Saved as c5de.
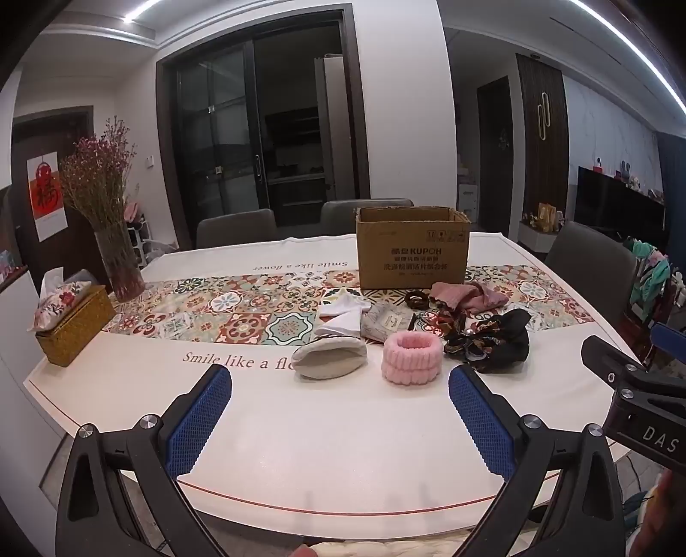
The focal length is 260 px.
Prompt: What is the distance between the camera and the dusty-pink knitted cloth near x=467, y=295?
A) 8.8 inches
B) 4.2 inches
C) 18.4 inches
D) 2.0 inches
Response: C) 18.4 inches

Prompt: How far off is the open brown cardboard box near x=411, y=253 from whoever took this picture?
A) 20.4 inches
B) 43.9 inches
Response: A) 20.4 inches

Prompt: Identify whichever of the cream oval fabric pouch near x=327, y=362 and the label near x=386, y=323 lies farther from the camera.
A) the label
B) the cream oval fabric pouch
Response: A) the label

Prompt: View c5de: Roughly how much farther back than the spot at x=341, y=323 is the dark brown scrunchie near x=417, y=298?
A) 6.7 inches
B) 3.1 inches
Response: B) 3.1 inches

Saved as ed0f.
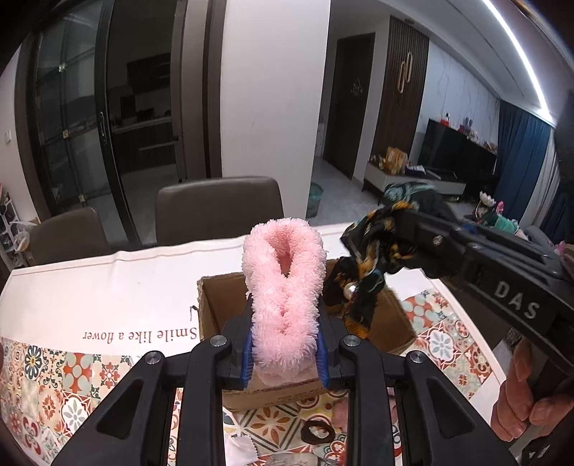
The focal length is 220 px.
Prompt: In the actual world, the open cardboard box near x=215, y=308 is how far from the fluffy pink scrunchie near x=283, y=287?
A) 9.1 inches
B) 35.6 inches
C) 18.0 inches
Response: A) 9.1 inches

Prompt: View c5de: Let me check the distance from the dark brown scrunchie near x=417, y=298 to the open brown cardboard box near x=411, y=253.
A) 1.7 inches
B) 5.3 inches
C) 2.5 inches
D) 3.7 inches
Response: D) 3.7 inches

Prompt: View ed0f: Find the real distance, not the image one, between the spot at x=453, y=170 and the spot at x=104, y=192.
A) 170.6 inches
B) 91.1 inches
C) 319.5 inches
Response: A) 170.6 inches

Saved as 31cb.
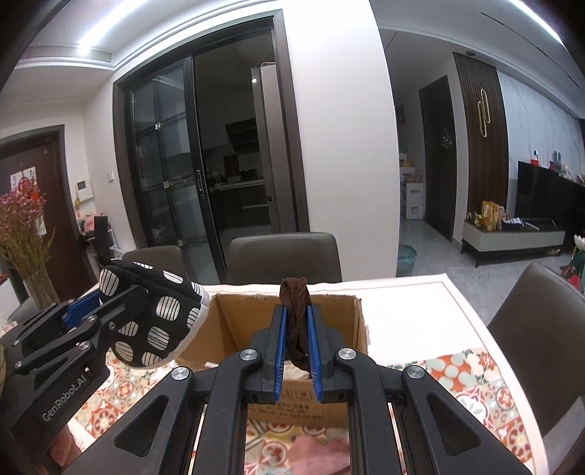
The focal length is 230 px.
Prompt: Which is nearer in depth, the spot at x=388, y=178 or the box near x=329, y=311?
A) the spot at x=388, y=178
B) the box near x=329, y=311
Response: B) the box near x=329, y=311

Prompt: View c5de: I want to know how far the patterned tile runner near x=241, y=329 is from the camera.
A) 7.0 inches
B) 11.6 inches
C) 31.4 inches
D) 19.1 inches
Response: D) 19.1 inches

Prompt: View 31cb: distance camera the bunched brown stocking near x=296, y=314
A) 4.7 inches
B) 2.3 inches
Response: A) 4.7 inches

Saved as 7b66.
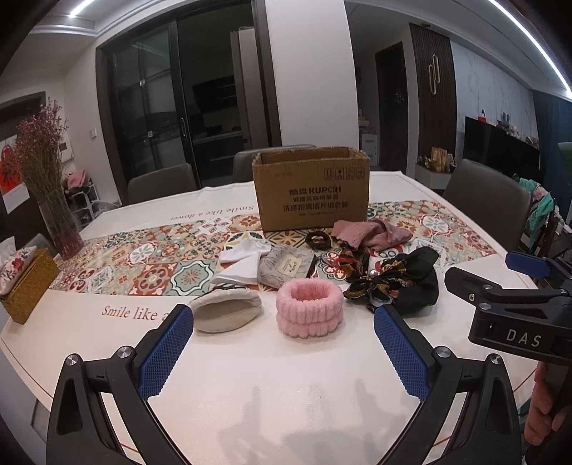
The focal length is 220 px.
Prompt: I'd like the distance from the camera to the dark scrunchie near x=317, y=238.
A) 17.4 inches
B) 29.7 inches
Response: A) 17.4 inches

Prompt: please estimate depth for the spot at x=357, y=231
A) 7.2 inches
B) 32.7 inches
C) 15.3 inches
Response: C) 15.3 inches

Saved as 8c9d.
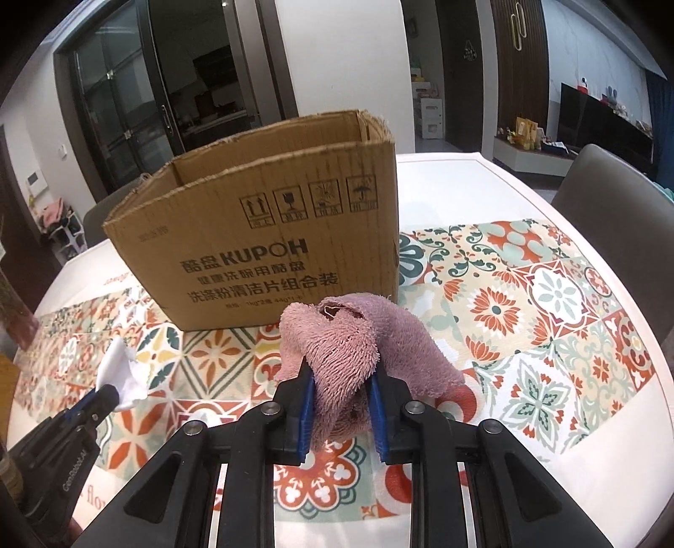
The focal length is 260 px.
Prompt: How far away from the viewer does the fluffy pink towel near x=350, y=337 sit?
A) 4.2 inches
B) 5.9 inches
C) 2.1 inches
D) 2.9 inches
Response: A) 4.2 inches

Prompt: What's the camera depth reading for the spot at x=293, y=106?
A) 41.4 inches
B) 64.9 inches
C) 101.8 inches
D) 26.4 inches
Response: A) 41.4 inches

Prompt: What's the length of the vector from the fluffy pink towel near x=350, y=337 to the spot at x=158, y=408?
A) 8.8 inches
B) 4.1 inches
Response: A) 8.8 inches

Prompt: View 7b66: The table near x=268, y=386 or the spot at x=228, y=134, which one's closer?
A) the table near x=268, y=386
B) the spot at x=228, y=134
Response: A) the table near x=268, y=386

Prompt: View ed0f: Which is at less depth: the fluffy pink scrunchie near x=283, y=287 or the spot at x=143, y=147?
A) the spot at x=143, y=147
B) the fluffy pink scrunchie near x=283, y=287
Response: B) the fluffy pink scrunchie near x=283, y=287

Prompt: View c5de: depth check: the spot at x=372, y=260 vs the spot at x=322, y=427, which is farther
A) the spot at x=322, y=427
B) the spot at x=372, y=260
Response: B) the spot at x=372, y=260

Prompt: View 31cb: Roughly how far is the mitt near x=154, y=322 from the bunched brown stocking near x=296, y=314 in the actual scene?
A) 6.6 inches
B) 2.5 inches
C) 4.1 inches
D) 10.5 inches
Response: C) 4.1 inches

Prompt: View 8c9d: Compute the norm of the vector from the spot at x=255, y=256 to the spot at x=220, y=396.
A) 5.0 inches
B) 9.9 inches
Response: A) 5.0 inches

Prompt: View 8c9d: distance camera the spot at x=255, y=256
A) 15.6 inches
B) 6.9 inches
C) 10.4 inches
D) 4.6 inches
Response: B) 6.9 inches

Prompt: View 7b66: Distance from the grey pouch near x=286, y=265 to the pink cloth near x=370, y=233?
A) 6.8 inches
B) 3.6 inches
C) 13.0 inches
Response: A) 6.8 inches

